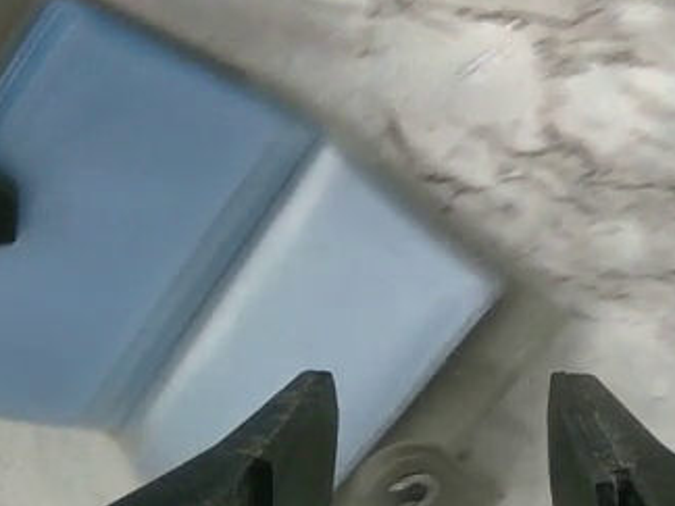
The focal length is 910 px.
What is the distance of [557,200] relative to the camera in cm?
21.3

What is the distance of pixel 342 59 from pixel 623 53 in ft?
0.225

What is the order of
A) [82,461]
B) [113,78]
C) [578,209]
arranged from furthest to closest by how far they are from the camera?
[82,461] > [578,209] > [113,78]

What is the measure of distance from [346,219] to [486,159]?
37mm

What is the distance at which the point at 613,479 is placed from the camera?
3.67 inches

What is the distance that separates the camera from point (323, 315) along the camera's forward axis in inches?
8.51

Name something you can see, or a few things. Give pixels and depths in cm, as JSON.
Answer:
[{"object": "card holder", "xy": [119, 275], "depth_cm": 21.4}]

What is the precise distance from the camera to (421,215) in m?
0.225

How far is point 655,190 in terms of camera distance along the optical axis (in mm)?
205

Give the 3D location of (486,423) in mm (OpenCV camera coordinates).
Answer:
(38, 44, 226)

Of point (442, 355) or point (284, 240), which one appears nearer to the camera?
point (442, 355)

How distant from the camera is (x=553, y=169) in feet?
0.698

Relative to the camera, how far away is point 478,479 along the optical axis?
0.752 feet

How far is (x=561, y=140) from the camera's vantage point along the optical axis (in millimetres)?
211

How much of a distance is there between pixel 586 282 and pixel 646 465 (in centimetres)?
12.1

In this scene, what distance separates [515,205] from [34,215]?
10.6 centimetres

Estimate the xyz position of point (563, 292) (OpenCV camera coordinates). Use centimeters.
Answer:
(5.5, 1.0, 21.5)

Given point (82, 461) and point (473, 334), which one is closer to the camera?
point (473, 334)
